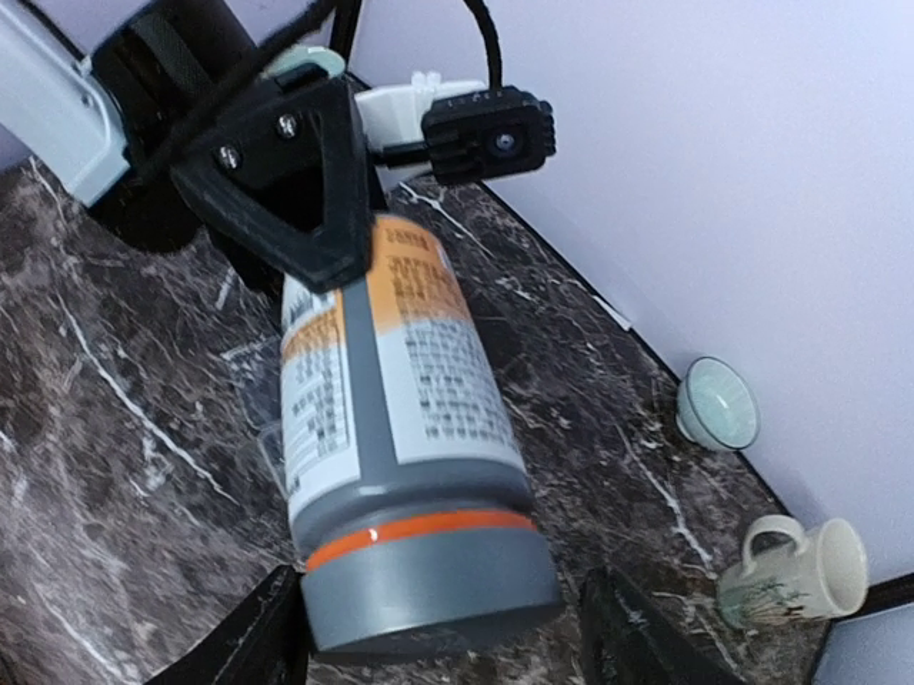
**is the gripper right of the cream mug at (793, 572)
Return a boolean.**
False

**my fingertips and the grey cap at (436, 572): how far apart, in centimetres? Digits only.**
2.5

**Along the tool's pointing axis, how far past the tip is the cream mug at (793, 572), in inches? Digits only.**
5.5

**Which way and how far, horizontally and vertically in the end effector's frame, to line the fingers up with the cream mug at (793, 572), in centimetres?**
right 30.4, down 23.1

